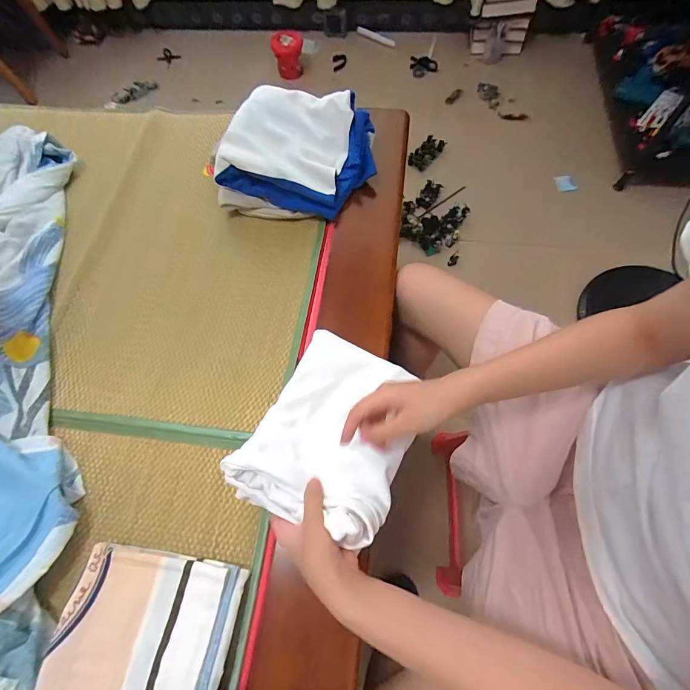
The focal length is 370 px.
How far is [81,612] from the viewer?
42.8 centimetres

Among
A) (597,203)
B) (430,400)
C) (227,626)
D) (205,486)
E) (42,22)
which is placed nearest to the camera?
(430,400)

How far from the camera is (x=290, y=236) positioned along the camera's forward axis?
0.699 metres

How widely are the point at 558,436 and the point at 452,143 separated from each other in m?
1.252

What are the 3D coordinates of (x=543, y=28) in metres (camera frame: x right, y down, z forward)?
(0.797, -1.274, 1.474)

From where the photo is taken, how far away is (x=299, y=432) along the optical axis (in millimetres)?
442

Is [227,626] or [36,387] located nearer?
[227,626]

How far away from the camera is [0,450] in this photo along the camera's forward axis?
53.6cm

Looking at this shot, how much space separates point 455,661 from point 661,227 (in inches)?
55.01

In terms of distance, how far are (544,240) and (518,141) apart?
42.6 centimetres

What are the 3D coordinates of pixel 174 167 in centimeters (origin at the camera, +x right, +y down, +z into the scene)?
(-36.1, -37.4, 77.4)

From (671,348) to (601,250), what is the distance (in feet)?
3.362

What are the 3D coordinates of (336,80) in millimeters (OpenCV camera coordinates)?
(-39, -1173, 1627)

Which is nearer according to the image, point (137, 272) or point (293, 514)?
point (293, 514)

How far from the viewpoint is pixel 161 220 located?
0.728 meters

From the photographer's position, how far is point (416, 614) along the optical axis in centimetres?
33.3

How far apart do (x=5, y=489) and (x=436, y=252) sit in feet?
3.759

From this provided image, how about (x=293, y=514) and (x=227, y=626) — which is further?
(x=227, y=626)

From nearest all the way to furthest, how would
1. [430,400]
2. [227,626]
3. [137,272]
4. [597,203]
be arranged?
[430,400]
[227,626]
[137,272]
[597,203]

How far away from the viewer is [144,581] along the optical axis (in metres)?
0.453

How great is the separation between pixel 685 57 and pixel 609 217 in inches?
26.20

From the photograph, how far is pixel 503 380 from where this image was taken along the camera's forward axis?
1.204 feet

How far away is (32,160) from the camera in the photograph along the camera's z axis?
75.4cm
